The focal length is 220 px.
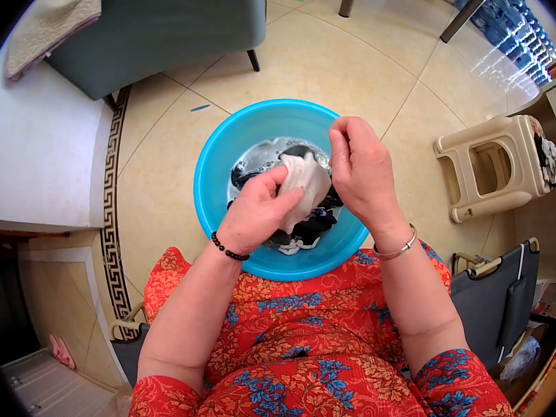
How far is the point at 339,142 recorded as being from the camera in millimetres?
217

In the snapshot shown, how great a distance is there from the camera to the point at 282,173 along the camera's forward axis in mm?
249

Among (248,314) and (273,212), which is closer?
(273,212)

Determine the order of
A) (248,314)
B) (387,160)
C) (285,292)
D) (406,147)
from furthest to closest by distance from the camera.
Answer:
1. (406,147)
2. (285,292)
3. (248,314)
4. (387,160)

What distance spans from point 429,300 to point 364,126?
0.22 meters

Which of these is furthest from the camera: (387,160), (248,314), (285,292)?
(285,292)

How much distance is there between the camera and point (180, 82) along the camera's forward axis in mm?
795

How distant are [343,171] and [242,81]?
2.638ft

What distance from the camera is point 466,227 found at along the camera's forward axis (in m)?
0.69

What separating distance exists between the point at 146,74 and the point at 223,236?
1136 mm

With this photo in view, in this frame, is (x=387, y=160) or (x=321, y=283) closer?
(x=387, y=160)

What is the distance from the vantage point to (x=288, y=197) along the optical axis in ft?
0.78

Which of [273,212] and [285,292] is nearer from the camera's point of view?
[273,212]

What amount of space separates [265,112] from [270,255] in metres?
0.30

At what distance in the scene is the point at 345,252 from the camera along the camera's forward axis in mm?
395

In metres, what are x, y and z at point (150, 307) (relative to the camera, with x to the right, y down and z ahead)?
(-0.201, 0.153, 0.265)

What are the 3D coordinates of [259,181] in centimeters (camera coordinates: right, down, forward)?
(-2.1, -3.0, 23.7)

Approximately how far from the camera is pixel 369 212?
8.08 inches

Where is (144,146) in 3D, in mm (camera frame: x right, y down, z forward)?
(-576, -267, 763)

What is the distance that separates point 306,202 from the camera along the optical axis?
0.922 feet

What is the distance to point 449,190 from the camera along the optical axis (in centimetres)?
71.8

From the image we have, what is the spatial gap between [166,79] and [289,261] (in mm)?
999

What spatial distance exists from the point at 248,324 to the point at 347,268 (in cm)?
22.0
